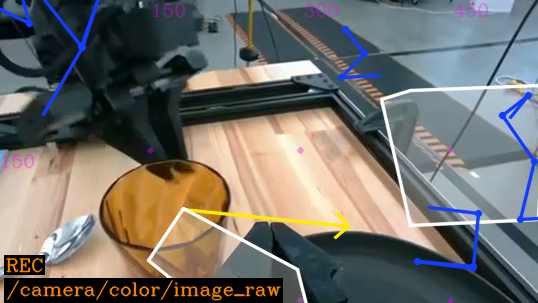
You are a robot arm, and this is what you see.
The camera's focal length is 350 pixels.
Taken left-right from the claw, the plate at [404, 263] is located 14 centimeters right.
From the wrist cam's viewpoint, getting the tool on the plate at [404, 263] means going down.
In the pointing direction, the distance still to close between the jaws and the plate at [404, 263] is 17 centimeters.
